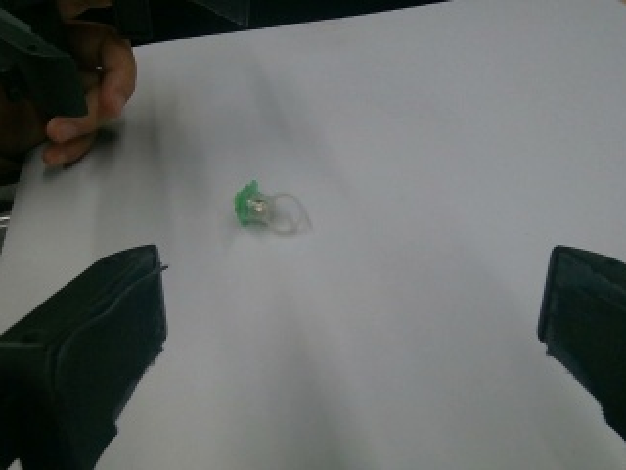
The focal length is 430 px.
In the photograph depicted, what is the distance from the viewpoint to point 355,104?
29.4 cm

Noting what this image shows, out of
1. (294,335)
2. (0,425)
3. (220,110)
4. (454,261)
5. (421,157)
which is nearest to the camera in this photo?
(0,425)

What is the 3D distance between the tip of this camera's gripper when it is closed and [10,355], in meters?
0.076

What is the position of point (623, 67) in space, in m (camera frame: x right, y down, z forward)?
(0.235, -0.127, 0.318)

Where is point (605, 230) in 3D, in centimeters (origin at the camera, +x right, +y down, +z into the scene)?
(15.0, -0.3, 21.5)

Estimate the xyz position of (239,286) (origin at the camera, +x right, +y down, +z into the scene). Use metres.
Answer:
(-0.034, 0.024, 0.199)

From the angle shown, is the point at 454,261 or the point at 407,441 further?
the point at 454,261

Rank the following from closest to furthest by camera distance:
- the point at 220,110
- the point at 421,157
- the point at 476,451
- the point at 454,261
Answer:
the point at 476,451
the point at 454,261
the point at 421,157
the point at 220,110

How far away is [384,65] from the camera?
0.327 metres

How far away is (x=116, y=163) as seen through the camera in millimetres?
259

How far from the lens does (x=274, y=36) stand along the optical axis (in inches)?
14.30

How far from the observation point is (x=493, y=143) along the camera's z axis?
0.861 ft

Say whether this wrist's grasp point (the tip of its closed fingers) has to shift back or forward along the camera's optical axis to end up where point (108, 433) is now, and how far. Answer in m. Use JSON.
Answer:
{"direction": "back", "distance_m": 0.045}

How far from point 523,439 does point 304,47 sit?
31.2cm

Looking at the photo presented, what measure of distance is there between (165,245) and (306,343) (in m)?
0.091

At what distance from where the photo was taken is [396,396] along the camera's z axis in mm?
164

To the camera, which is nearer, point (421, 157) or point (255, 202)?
point (255, 202)

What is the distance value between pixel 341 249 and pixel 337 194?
0.128ft

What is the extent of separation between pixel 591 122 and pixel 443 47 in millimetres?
129

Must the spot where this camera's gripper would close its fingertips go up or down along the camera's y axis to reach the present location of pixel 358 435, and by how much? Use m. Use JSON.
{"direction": "down", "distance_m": 0.067}

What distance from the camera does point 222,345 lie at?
0.591 feet

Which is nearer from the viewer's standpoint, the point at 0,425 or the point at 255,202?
the point at 0,425

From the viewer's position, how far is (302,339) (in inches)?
7.12

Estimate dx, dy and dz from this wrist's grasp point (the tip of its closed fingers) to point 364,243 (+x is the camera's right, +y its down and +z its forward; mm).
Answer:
(16, -2, 101)

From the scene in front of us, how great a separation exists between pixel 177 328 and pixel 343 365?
0.243 ft

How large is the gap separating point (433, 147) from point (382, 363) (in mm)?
145

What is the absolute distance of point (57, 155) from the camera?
24.5 centimetres
